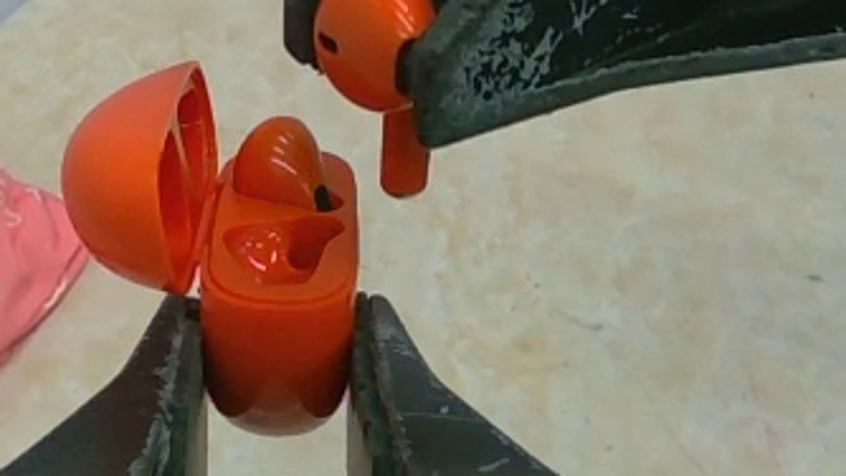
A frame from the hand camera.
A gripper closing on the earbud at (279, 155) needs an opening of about 1.2 centimetres.
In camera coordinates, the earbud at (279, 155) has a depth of 13.7 centimetres.
